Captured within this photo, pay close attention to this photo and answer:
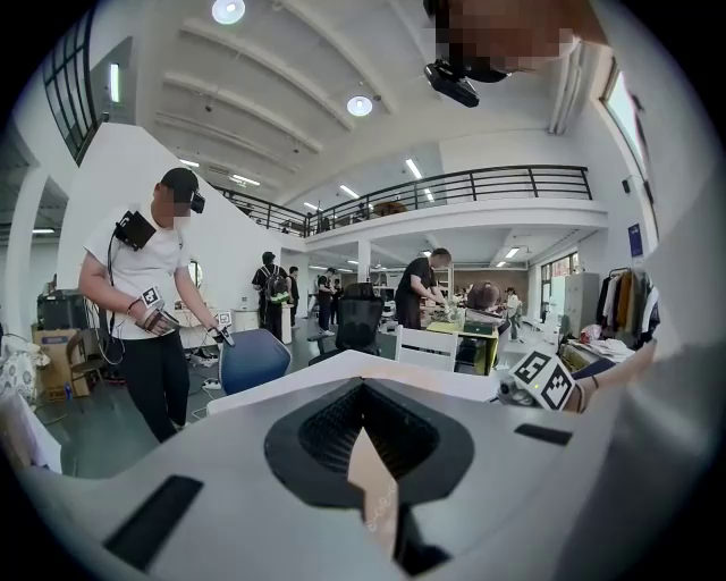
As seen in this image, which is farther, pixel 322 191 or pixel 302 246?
pixel 322 191

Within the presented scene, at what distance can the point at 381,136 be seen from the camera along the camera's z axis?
3.834 meters

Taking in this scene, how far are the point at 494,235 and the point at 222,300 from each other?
230.10 inches

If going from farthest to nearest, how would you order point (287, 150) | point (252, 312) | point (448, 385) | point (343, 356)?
point (287, 150) → point (252, 312) → point (343, 356) → point (448, 385)

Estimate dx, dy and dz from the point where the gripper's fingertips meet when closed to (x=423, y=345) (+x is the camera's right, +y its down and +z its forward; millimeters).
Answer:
(364, 249, 847)

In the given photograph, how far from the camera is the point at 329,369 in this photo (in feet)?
2.301

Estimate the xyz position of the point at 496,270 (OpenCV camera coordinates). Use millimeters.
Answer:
(4717, -834, 5029)

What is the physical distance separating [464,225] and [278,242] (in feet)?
11.795

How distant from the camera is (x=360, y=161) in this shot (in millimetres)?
4350

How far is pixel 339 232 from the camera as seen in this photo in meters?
4.420

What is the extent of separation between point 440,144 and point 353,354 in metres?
4.950

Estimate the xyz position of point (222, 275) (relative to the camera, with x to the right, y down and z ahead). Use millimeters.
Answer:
(-2282, -322, 2385)

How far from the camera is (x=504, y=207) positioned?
87.55 inches

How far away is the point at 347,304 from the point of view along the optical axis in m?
1.699

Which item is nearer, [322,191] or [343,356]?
[343,356]

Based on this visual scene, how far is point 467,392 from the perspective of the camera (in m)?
0.483

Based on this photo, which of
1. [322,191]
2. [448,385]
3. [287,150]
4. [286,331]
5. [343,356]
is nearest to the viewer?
[448,385]

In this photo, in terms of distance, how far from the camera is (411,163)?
4684 mm

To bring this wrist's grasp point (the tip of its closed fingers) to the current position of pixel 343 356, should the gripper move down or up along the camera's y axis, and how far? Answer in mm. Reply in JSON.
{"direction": "down", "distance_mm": 266}

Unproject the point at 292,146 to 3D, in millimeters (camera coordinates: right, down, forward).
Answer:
(-2381, -5139, 4622)

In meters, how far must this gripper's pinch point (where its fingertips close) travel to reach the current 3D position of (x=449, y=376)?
0.674

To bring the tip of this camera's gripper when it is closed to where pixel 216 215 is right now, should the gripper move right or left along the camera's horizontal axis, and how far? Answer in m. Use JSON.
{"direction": "left", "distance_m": 2.420}

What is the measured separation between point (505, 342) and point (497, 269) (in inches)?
208.81

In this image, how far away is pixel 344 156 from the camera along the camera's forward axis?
4.576m

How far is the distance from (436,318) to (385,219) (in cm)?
261.8

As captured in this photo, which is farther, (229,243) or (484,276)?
(484,276)

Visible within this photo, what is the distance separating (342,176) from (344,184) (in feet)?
3.127
